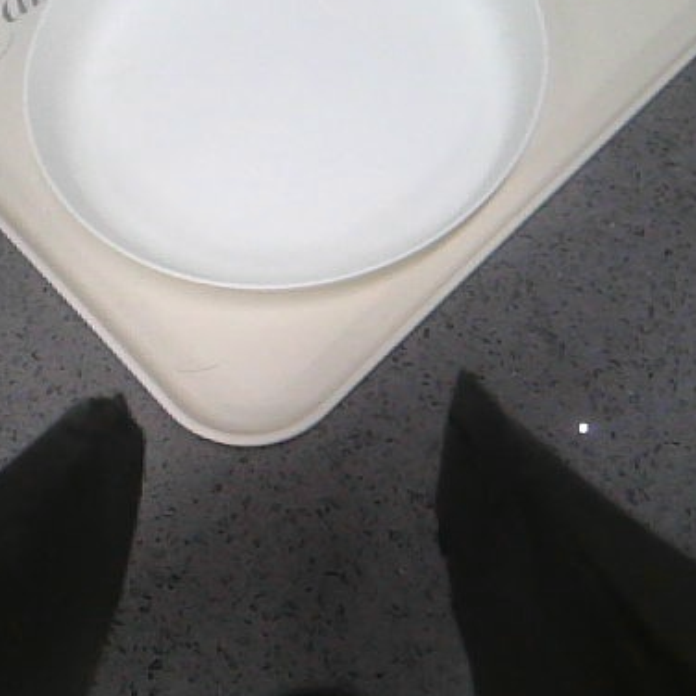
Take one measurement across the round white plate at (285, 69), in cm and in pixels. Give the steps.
True size ~ 18.5 cm
Edge pixels: (26, 76), (545, 76)
Size in the image = 545 - 26 = 519 px
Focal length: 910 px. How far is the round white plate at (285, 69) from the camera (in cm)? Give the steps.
Distance = focal length * true size / size in the image = 910 * 18.5 / 519 = 32.4 cm
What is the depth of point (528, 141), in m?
0.302
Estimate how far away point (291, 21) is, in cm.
35.1
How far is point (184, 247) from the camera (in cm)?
30.9
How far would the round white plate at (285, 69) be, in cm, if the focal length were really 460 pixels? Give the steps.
Distance = focal length * true size / size in the image = 460 * 18.5 / 519 = 16.4 cm
